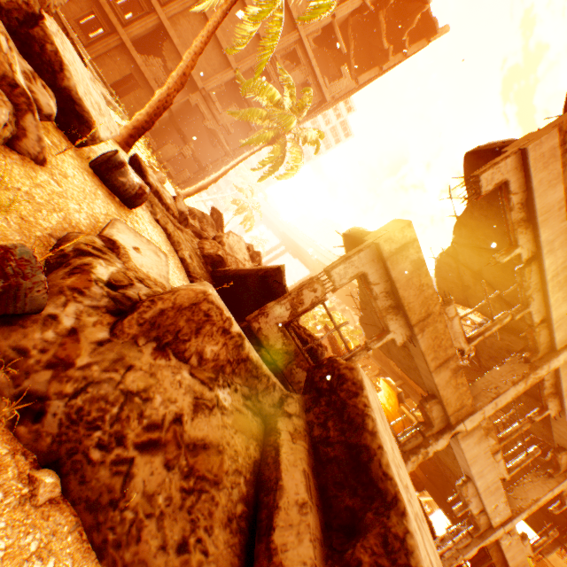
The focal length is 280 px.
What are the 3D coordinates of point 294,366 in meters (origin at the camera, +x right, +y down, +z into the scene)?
(0.19, 1.44, 4.92)

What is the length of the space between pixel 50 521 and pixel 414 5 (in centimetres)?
3878

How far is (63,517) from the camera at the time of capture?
6.18 ft

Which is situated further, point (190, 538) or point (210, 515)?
point (210, 515)

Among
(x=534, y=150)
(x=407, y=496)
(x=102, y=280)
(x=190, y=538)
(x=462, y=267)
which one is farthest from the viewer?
(x=462, y=267)

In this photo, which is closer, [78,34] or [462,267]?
[462,267]

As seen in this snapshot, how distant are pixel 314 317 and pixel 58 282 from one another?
2912 inches

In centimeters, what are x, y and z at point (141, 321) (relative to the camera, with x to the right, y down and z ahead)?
(-131, 35, 261)

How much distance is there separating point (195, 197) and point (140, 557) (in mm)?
64175

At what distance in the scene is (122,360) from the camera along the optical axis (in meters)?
2.36

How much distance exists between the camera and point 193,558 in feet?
6.52

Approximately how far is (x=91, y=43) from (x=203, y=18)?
26.9 ft

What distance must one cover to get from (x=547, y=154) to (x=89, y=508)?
24.7ft

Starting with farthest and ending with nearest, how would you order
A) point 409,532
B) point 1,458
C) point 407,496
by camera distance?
point 407,496
point 409,532
point 1,458

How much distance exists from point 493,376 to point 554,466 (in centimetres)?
479

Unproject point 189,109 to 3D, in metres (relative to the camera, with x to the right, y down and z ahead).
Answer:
(-8.36, -15.43, 25.12)

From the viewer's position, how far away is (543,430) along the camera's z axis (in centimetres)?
911

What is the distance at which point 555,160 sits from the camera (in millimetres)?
4938

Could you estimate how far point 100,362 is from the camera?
2.22m

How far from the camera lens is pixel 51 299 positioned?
235 cm

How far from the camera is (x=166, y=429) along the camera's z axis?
2.36 metres

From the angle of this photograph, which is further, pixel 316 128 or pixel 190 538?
pixel 316 128

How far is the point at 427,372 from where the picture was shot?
19.0 ft
